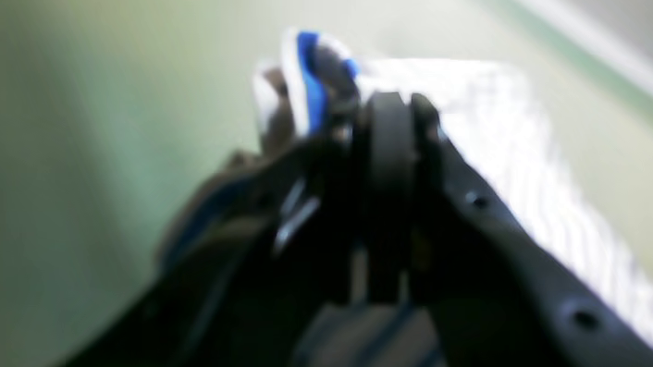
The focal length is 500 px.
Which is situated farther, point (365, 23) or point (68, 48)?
point (365, 23)

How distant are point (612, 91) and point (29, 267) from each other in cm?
58.0

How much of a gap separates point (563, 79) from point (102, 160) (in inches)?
17.96

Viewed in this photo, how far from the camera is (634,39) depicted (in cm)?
61.4

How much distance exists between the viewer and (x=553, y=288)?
6.5 centimetres

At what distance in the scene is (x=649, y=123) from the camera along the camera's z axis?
0.55 metres

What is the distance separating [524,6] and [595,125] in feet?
0.55

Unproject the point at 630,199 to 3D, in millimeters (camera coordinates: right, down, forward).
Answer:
(295, 15, 463)

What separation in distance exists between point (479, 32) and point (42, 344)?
445 mm

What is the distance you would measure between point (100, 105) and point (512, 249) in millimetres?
286

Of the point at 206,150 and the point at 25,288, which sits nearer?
the point at 25,288

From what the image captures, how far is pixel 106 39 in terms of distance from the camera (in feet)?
1.07

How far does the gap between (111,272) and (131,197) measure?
42mm

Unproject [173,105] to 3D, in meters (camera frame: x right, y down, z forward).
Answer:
(-0.095, -0.049, 0.322)

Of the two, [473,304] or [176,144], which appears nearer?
[473,304]

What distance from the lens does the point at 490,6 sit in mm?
534

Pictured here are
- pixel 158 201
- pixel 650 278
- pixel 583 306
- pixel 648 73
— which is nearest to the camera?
pixel 583 306

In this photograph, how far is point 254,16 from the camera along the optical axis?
38.6cm

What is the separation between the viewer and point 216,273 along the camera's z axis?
0.236 ft

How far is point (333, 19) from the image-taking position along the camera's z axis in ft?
1.37

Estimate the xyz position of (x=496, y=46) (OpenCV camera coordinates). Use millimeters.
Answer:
(175, -141, 498)

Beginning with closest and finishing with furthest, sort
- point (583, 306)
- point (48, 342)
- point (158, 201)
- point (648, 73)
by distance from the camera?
1. point (583, 306)
2. point (48, 342)
3. point (158, 201)
4. point (648, 73)

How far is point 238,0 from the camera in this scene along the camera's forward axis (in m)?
0.39
